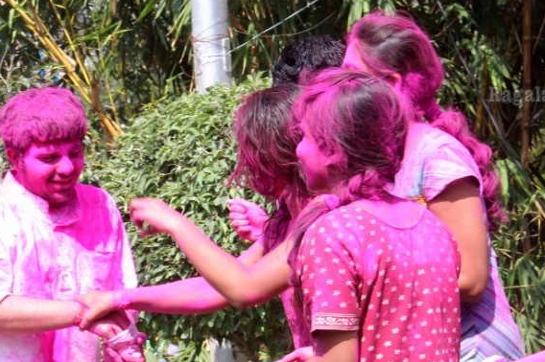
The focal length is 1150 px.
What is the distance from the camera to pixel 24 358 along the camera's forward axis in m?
2.89

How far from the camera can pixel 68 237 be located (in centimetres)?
306

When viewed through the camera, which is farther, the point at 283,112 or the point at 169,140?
the point at 169,140

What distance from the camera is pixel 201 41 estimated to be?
4.87m

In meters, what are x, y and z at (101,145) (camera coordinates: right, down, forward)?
(-0.87, -0.18, 5.81)

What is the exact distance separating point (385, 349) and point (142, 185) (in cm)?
258

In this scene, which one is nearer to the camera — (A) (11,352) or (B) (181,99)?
(A) (11,352)

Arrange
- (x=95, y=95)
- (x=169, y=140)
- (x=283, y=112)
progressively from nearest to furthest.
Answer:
(x=283, y=112), (x=169, y=140), (x=95, y=95)

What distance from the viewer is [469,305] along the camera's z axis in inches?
103

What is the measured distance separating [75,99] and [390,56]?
893 millimetres

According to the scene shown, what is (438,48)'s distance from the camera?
6.54m

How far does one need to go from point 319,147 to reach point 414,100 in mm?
611

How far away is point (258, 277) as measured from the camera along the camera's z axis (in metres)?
2.51

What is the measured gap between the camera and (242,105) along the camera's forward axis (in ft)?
8.90

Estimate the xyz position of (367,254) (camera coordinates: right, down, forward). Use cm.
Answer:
(18, 14, 212)

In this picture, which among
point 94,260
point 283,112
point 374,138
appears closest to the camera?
point 374,138

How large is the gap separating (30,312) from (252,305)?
60cm

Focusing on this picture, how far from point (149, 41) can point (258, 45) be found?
1019mm

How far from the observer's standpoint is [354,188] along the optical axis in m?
2.23

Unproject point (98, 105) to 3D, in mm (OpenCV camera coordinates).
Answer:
(-934, -404, 6119)

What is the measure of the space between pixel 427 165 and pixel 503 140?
12.8 feet

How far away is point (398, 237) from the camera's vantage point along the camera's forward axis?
7.12ft

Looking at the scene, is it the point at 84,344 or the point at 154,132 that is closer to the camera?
the point at 84,344
